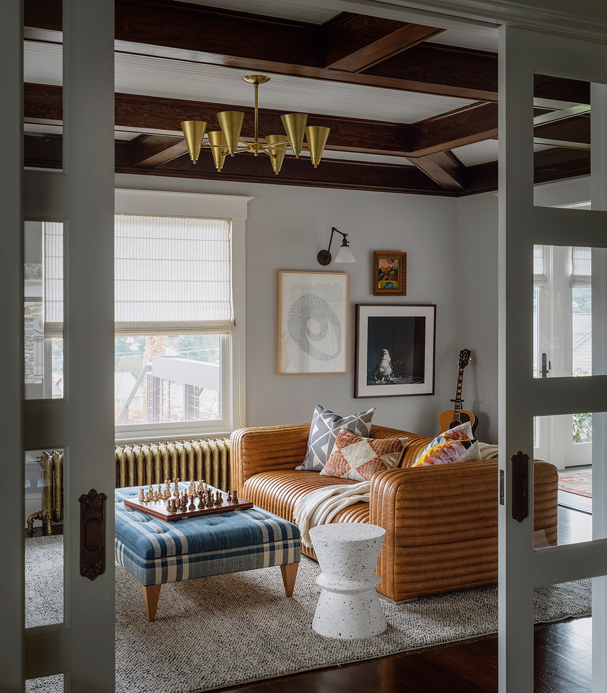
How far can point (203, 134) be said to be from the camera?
143 inches

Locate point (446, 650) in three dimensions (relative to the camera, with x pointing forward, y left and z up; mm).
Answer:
(3170, -651, -1384)

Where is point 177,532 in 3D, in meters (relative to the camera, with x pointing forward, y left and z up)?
(3.60, 0.65, -0.96)

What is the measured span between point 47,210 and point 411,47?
7.01 feet

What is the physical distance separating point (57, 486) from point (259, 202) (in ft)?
15.6

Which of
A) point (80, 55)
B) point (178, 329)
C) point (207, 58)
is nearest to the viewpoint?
point (80, 55)

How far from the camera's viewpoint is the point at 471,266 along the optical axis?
668 centimetres

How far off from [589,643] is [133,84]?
375 cm

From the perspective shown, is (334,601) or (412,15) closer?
(412,15)

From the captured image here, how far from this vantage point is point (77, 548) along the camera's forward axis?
56.7 inches

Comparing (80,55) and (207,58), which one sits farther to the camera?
(207,58)

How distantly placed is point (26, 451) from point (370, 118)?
403 cm

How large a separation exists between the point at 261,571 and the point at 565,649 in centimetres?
190

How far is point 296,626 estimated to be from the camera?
342cm

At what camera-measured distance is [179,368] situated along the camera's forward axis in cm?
573

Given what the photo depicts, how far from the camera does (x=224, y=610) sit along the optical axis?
11.9 ft

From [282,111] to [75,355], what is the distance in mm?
3619

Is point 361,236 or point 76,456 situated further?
point 361,236

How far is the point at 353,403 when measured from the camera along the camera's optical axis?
6375 millimetres

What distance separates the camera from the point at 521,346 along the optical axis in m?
1.90

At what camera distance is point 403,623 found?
3.44 meters

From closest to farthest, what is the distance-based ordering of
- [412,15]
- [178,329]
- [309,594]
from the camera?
1. [412,15]
2. [309,594]
3. [178,329]

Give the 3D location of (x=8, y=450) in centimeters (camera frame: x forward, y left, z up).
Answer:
(136, 57, -20)
